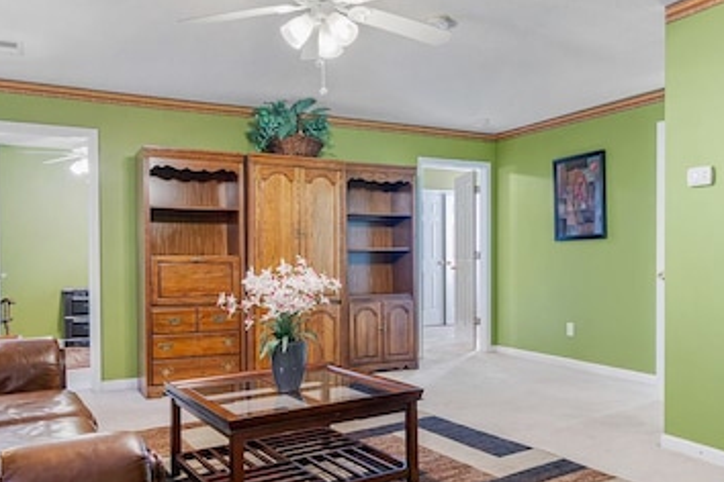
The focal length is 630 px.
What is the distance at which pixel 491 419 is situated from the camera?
416 cm

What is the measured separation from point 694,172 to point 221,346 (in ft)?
12.0

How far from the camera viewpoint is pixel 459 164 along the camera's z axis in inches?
273

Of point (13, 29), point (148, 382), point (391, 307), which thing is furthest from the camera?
point (391, 307)

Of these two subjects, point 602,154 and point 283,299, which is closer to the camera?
point 283,299

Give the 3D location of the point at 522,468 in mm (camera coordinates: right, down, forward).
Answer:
(824, 1168, 3171)

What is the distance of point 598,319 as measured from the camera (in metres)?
5.70

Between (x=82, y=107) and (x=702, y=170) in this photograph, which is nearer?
(x=702, y=170)

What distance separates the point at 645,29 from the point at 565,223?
2.60 meters

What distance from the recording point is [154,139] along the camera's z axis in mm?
5466

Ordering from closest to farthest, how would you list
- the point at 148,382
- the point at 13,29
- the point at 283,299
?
1. the point at 283,299
2. the point at 13,29
3. the point at 148,382

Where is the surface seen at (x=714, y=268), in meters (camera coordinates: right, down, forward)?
(1.84, 0.15, 3.22)

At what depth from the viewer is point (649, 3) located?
132 inches

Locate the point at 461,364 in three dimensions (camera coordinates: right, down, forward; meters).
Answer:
(1.00, 1.24, 6.26)

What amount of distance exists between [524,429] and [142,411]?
265 centimetres

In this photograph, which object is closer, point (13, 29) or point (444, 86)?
point (13, 29)

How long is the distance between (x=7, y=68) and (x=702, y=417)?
4986 millimetres

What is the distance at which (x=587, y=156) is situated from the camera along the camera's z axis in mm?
5830

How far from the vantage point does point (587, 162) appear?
19.1ft

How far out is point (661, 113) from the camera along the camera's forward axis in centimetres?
516

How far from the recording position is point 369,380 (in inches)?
126

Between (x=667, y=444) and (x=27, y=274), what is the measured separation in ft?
22.4

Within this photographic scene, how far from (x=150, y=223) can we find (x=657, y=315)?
417 centimetres
